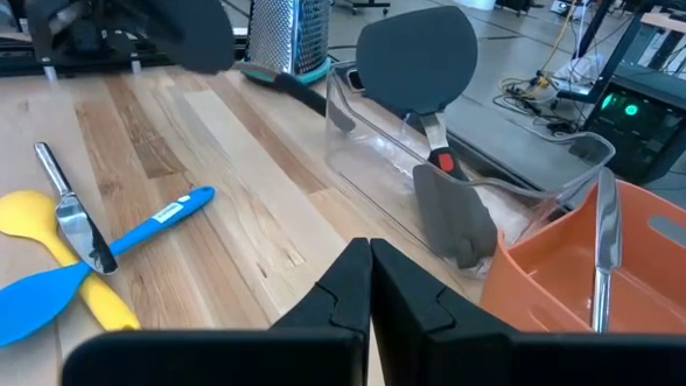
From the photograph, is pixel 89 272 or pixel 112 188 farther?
pixel 112 188

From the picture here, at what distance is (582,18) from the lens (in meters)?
3.179

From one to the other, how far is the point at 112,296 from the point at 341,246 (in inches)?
7.09

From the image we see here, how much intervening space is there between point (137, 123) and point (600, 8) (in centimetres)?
353.8

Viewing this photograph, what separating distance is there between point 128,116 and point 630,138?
2.784 m

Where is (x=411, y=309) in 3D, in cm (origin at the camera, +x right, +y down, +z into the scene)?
(1.2, 2.0, 6.6)

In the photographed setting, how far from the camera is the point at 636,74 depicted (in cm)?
239.7

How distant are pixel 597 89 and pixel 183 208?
311.0cm

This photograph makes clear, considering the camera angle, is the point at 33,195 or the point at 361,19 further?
the point at 361,19

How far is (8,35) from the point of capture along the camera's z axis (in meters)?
0.573

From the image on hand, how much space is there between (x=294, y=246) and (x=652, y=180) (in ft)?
9.235

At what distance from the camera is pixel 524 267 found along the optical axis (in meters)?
0.347

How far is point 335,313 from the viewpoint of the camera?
64mm

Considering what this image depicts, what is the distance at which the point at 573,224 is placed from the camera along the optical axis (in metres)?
0.363

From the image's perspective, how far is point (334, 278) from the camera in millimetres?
78

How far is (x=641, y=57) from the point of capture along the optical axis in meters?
2.564

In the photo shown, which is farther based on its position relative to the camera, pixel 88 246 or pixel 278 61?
pixel 278 61

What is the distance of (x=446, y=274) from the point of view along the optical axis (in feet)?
1.104

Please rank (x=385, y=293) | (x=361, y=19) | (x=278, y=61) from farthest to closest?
(x=361, y=19)
(x=278, y=61)
(x=385, y=293)

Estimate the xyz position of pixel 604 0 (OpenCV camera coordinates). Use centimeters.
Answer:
(192.4, -141.5, 280.6)

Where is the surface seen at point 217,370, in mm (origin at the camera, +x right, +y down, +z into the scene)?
(-12, 17, 35)

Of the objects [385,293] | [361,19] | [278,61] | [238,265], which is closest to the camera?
[385,293]

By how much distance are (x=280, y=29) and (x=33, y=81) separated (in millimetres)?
334
